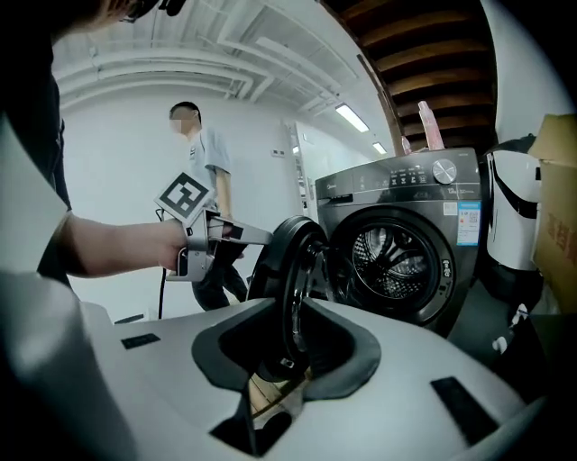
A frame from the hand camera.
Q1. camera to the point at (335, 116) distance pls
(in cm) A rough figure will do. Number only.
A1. 221

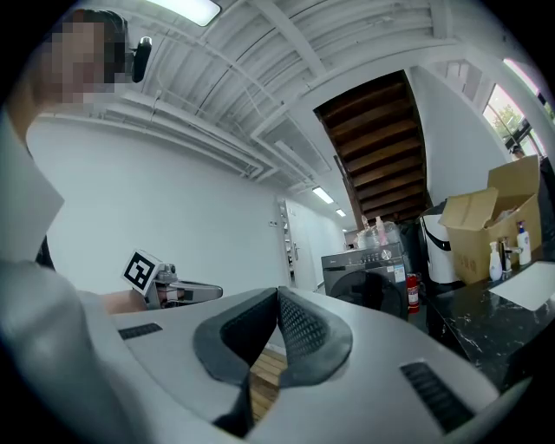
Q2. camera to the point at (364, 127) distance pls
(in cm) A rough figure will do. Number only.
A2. 126

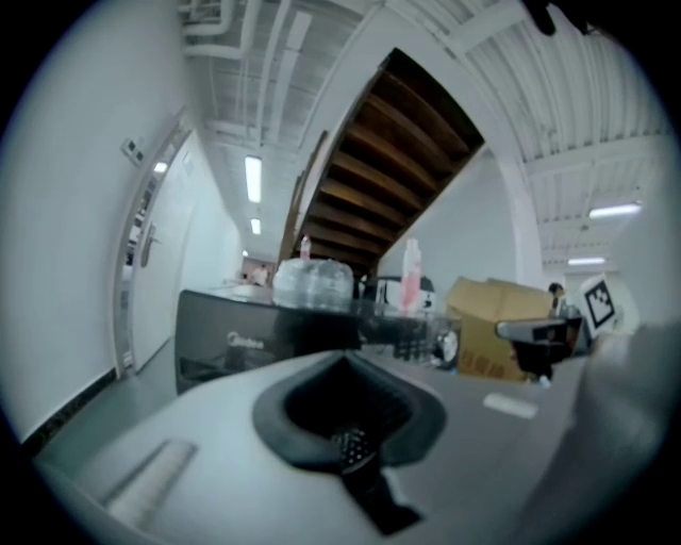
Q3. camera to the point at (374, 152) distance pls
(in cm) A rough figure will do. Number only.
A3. 120

